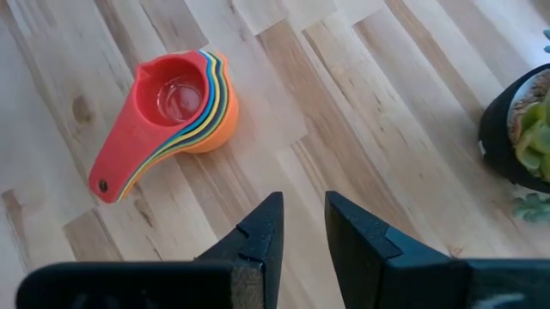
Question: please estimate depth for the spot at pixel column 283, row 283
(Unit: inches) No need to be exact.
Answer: 10

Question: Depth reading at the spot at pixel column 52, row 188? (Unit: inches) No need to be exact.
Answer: 11

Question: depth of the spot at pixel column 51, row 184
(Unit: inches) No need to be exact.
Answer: 11

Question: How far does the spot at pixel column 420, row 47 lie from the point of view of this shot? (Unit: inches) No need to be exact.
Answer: 11

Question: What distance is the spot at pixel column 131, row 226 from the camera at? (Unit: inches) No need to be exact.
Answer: 11

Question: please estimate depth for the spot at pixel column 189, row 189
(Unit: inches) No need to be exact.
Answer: 11

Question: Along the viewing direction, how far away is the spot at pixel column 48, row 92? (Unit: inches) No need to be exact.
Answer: 12

